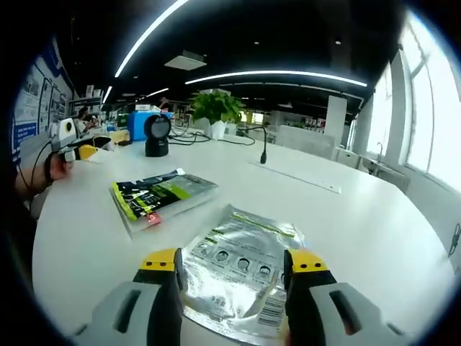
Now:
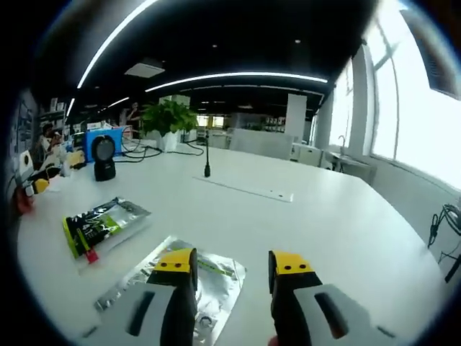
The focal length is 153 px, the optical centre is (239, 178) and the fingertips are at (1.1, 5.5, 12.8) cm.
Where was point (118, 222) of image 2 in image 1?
[185, 190]
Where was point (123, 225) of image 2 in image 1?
[191, 193]
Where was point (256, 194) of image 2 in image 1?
[310, 183]
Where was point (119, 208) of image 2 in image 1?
[183, 179]
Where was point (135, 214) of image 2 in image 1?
[203, 185]
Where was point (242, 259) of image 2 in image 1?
[301, 227]
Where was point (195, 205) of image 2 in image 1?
[257, 185]
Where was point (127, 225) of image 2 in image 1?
[194, 193]
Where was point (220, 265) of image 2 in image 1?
[283, 230]
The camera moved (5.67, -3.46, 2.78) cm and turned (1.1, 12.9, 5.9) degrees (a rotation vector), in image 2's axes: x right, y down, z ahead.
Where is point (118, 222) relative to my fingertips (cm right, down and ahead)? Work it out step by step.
Match in image 1: (185, 190)
Lens distortion: too large to triangulate
Depth: about 17.4 cm
Right of the camera: about -18.6 cm
Down from the camera: about 6.8 cm
From the fingertips = (right, down, depth) - fingertips = (-18.6, 6.8, 17.4) - (1.1, 5.5, 12.8) = (-19.7, 1.3, 4.6) cm
Between the fingers? no
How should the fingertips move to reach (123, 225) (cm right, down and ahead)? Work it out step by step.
Match in image 1: (191, 193)
Lens distortion: too large to triangulate
Depth: about 17.2 cm
Right of the camera: about -17.3 cm
Down from the camera: about 7.0 cm
From the fingertips = (right, down, depth) - fingertips = (-17.3, 7.0, 17.2) - (1.1, 5.5, 12.8) = (-18.4, 1.5, 4.4) cm
Between the fingers? no
